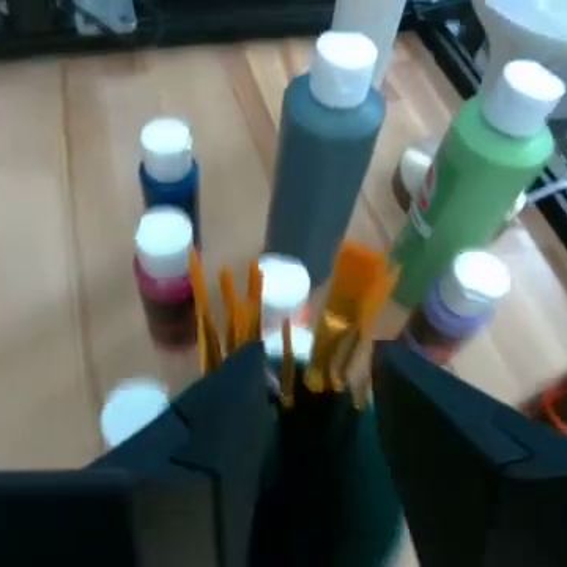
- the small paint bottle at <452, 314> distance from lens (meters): 0.25
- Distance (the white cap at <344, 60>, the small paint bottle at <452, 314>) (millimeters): 129
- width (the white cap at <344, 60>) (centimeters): 3
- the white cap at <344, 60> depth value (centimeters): 22
